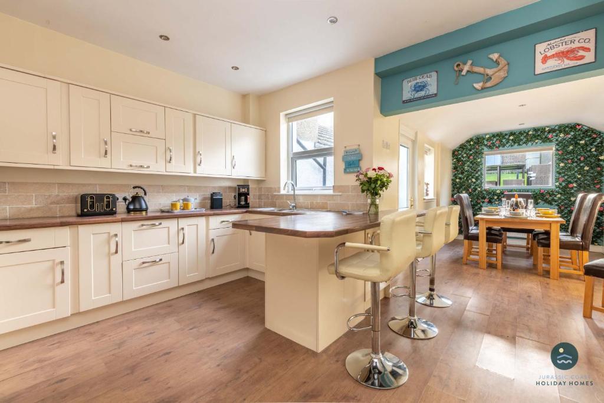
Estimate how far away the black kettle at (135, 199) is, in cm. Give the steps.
Opposite edges: (135, 185), (135, 212)
True size ≈ 29.8 cm
Size in the image = 212 − 185 = 27 px
Focal length ≈ 260 px
Distance = focal length × true size ÷ size in the image = 260 × 29.8 ÷ 27 = 287.0 cm
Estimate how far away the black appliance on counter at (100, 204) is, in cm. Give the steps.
Opposite edges: (79, 204), (117, 204)
True size ≈ 37.2 cm
Size in the image = 117 − 79 = 38 px
Distance = focal length × true size ÷ size in the image = 260 × 37.2 ÷ 38 = 254.5 cm
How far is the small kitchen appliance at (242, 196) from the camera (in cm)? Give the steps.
Opposite edges: (242, 184), (242, 208)
True size ≈ 35.7 cm
Size in the image = 208 − 184 = 24 px
Distance = focal length × true size ÷ size in the image = 260 × 35.7 ÷ 24 = 386.8 cm
